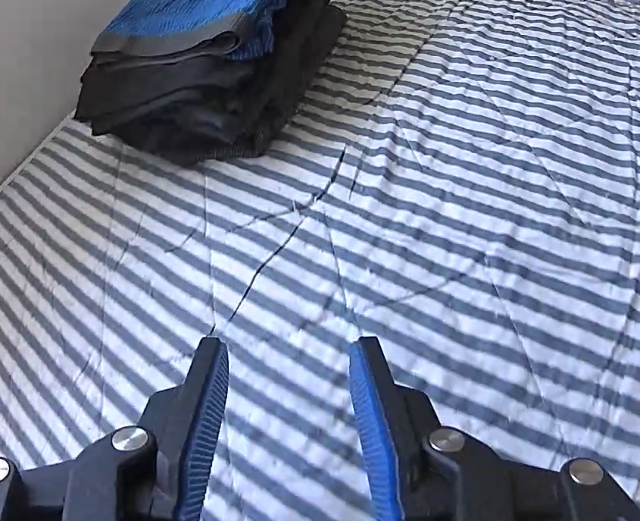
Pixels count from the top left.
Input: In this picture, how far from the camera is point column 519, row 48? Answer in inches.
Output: approx. 16.7 in
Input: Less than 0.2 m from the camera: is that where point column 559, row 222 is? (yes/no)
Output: no
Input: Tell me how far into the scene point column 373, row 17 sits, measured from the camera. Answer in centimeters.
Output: approx. 50.9 cm
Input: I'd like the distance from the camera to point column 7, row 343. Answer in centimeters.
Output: approx. 33.3 cm
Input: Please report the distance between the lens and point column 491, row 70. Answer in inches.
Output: approx. 16.2 in
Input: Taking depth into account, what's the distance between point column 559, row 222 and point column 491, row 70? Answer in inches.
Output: approx. 7.6 in
